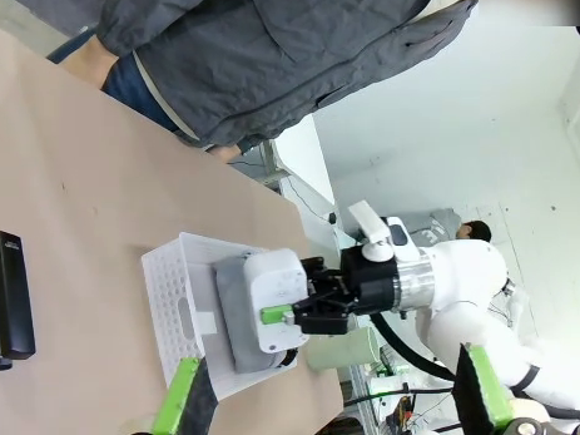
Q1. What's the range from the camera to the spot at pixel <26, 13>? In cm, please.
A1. 147.3 centimetres or so.

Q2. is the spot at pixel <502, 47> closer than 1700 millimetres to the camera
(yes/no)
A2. No.

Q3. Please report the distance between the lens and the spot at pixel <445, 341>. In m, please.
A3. The camera is 0.583 metres from the spot at pixel <445, 341>.

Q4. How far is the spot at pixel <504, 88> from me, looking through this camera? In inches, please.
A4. I'd estimate 121.9 inches.

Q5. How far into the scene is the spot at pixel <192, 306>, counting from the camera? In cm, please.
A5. 53.9 centimetres from the camera.

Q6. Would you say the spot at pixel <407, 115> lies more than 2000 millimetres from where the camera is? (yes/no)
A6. Yes.

